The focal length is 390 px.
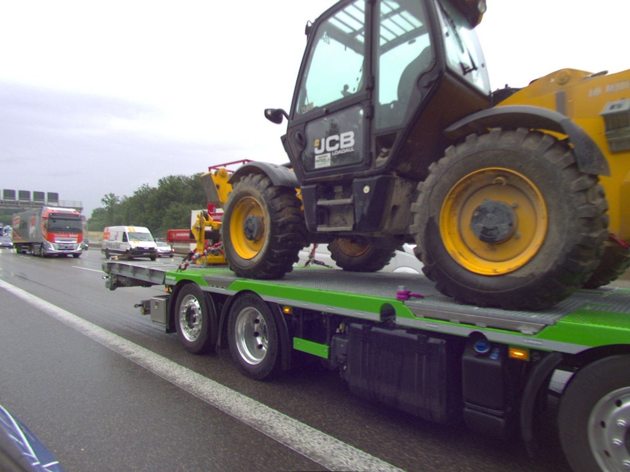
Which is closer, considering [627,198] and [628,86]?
[627,198]

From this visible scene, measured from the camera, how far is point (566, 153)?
253cm

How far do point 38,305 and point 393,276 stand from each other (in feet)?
27.2

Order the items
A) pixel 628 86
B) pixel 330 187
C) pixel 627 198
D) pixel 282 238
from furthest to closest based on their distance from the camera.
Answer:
pixel 282 238 → pixel 330 187 → pixel 628 86 → pixel 627 198

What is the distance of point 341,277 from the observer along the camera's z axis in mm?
4521

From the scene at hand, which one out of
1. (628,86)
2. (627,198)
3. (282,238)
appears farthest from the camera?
(282,238)

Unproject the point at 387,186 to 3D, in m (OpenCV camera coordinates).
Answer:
(0.64, -0.43, 3.43)

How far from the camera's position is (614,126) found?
2650 mm

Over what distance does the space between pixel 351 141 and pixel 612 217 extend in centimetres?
193

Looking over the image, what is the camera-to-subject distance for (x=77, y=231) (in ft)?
106

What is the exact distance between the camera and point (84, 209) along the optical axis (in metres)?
70.8

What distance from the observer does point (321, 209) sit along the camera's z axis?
3.78 m

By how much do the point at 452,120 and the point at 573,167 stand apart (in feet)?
2.80

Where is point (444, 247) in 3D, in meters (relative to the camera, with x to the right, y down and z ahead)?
(0.96, 0.08, 2.87)

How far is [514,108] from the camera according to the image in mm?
2595

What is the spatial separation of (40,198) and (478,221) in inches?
3152

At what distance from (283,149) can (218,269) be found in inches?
96.6

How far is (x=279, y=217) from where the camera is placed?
4.32 m

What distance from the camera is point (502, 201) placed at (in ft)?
8.66

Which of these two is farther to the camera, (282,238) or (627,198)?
(282,238)

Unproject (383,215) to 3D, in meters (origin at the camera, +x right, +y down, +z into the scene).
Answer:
(0.63, -0.18, 3.56)

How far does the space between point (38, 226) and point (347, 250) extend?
35.4 metres

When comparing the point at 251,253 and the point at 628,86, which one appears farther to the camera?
the point at 251,253
